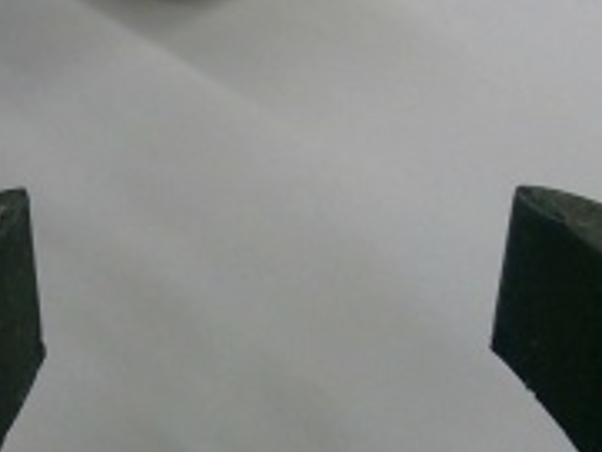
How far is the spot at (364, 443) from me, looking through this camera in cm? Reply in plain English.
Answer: Close to 16.6 centimeters.
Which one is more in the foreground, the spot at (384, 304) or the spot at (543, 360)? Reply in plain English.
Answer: The spot at (543, 360) is closer to the camera.
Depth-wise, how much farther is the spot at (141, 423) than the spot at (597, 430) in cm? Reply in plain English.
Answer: Estimated 6.5 centimeters.
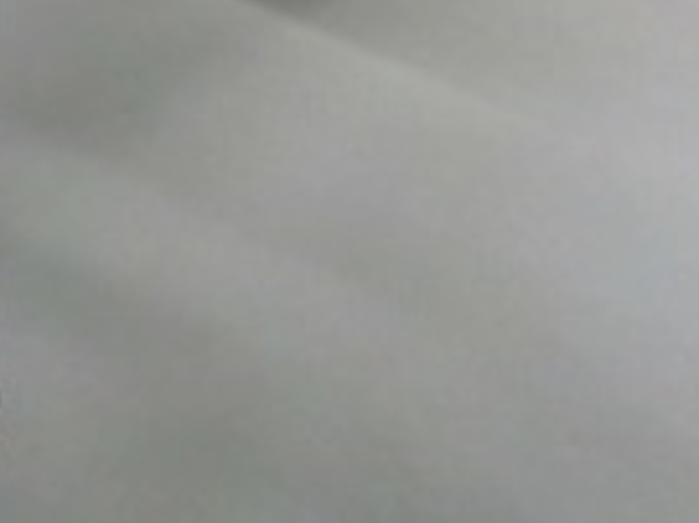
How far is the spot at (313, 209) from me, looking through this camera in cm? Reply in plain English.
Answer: Close to 20.5 centimeters.
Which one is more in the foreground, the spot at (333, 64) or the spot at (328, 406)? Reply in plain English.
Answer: The spot at (328, 406) is closer to the camera.
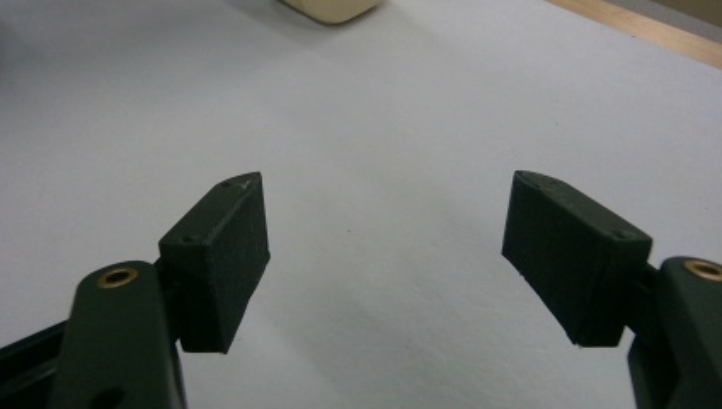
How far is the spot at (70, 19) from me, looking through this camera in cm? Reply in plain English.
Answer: Close to 25.5 centimeters.
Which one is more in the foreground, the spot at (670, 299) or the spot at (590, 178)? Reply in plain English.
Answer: The spot at (670, 299) is closer to the camera.
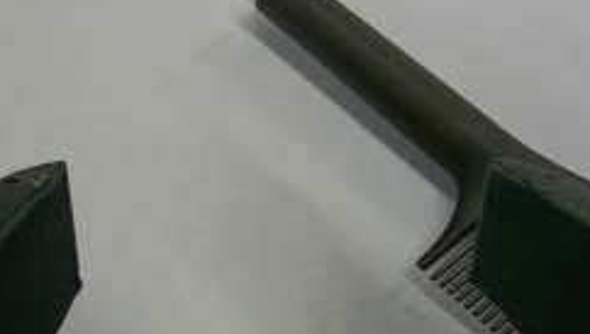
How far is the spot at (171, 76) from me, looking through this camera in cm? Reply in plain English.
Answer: Close to 19.2 centimeters.
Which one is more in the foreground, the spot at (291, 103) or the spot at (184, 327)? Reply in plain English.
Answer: The spot at (184, 327) is closer to the camera.
